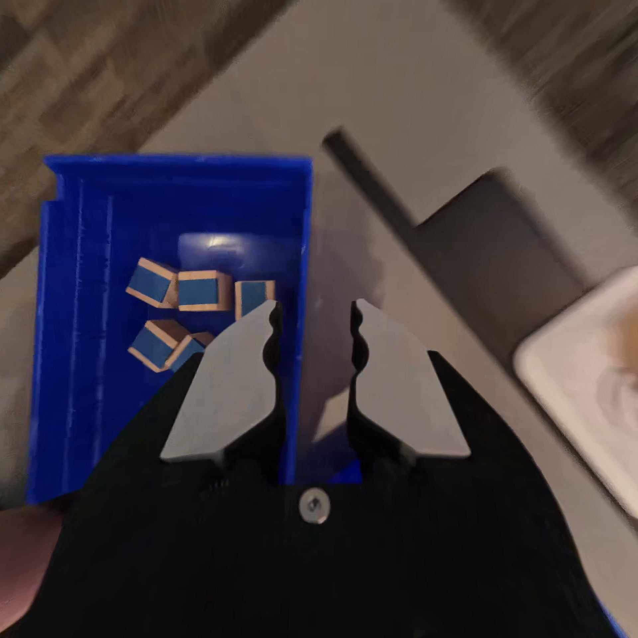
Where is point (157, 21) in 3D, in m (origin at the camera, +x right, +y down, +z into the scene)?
(-0.645, -1.187, 1.066)

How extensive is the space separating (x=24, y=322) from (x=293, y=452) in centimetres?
37.3

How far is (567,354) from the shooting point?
27.0 cm

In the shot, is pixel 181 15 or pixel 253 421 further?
pixel 181 15

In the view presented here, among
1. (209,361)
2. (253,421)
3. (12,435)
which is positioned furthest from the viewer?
(12,435)

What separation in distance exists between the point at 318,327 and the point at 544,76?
1.332 metres

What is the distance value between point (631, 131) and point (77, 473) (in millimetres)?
1643

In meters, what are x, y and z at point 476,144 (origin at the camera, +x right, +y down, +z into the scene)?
(0.162, -0.179, 0.275)

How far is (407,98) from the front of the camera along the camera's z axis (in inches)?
10.98

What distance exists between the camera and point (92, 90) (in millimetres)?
1097

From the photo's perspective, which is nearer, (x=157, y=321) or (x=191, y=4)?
(x=157, y=321)

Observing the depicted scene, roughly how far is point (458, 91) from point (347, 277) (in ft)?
0.721

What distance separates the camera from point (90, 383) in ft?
0.836

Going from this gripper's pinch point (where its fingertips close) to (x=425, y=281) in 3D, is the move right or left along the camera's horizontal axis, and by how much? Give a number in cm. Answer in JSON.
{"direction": "right", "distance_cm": 11.5}

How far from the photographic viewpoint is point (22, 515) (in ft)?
0.920

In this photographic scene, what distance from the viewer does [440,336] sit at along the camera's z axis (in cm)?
28.5

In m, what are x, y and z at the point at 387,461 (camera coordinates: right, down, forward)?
(0.016, 0.032, 0.061)

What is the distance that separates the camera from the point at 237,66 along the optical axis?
0.965ft

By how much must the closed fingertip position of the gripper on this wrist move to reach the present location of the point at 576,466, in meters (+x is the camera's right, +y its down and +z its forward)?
(0.267, 0.158, 0.131)

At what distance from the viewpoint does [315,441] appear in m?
0.299

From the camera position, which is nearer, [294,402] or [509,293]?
[294,402]

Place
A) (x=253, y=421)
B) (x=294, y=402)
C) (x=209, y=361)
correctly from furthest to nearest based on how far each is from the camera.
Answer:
(x=294, y=402)
(x=209, y=361)
(x=253, y=421)

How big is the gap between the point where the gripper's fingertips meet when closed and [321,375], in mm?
167

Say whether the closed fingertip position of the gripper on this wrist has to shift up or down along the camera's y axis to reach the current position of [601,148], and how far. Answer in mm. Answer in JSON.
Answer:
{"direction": "up", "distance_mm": 585}

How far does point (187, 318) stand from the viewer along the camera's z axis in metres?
0.308

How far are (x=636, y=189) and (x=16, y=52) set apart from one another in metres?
2.469

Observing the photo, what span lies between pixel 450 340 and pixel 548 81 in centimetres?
126.1
